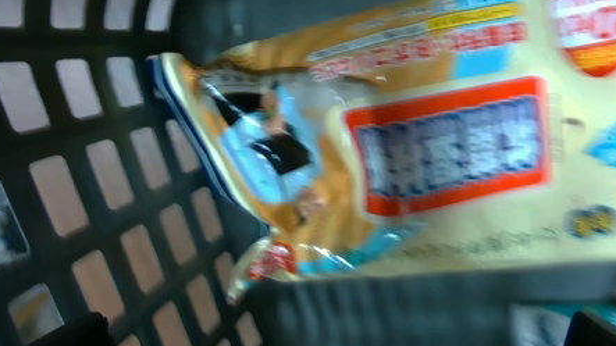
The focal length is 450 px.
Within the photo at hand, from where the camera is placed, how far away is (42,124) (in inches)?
6.20

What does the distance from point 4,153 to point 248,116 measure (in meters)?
0.090

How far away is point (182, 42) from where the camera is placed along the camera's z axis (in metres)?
0.224

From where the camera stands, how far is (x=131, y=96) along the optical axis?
197mm

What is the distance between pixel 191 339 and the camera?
204mm

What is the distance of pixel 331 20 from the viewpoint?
20.7 centimetres

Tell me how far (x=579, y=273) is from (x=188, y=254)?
183mm

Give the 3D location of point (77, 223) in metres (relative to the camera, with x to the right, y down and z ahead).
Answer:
(-0.081, 0.018, 0.164)

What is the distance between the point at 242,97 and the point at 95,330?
0.416 feet

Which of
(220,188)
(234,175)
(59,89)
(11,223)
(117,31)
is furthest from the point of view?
(220,188)

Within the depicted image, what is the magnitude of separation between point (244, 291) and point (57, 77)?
137mm

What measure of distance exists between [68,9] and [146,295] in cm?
11.1

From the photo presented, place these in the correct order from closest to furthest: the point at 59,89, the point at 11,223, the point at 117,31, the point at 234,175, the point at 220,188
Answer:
the point at 11,223 < the point at 59,89 < the point at 117,31 < the point at 234,175 < the point at 220,188

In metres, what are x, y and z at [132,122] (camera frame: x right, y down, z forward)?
(-0.074, -0.021, 0.197)

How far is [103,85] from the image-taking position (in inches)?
7.21

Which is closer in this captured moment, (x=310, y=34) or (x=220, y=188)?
(x=310, y=34)

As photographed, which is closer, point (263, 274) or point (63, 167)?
point (63, 167)

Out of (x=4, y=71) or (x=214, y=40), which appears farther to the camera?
(x=214, y=40)

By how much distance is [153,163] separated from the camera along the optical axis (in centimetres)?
20.4

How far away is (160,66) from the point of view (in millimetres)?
203

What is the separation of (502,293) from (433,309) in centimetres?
3.5

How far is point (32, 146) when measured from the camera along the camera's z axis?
15.3cm

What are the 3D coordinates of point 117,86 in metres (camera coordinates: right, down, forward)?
(-0.078, -0.035, 0.190)
